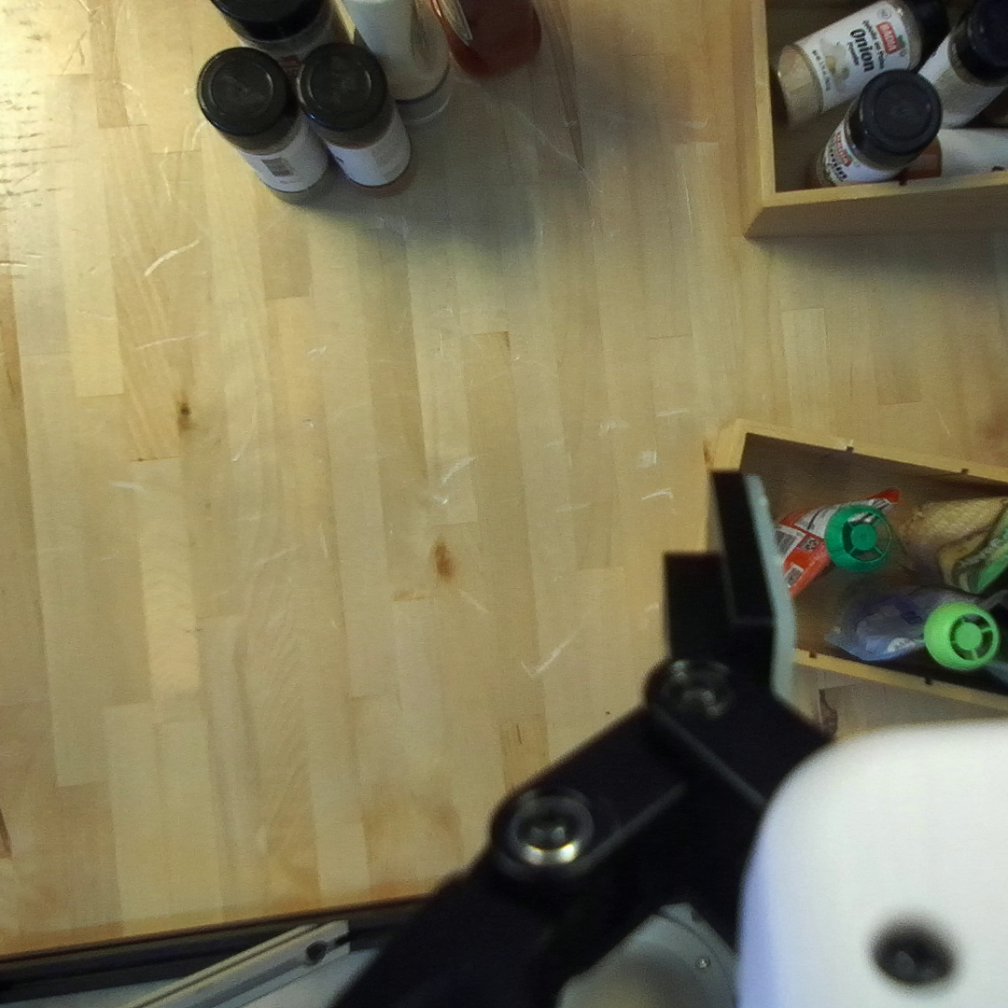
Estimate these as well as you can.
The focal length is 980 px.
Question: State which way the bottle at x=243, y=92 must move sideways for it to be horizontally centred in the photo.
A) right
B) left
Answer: A

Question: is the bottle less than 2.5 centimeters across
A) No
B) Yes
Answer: A

